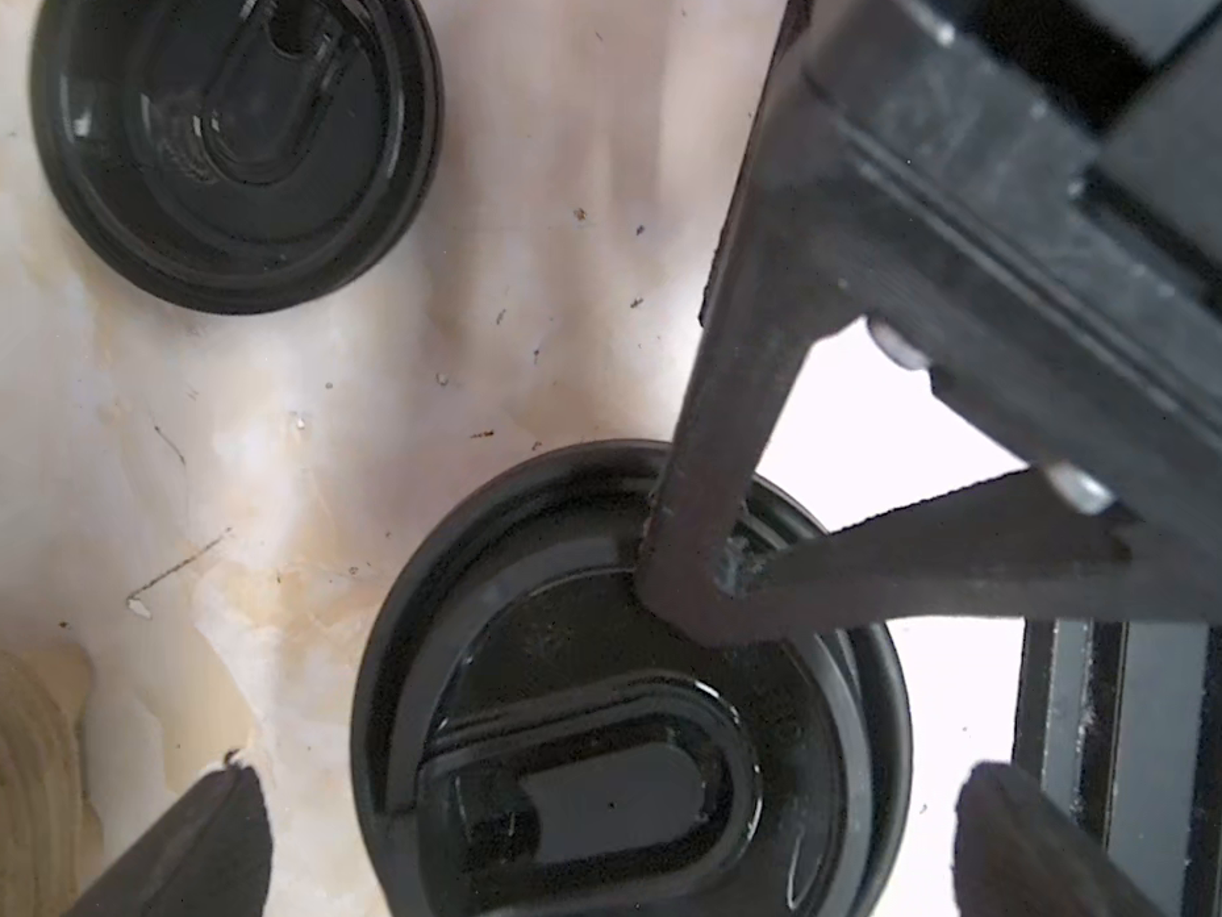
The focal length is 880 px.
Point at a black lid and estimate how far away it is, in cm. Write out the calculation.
Pixel: (230, 38)
Endpoints: (32, 92), (438, 92)
Span in the image = 438 - 32 = 406 px
Actual span ~ 9.1 cm
Depth = focal length * actual span / span in the image = 880 * 9.1 / 406 = 19.7 cm
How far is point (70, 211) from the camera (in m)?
0.201
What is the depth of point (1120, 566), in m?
0.090
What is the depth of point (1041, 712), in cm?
23.3
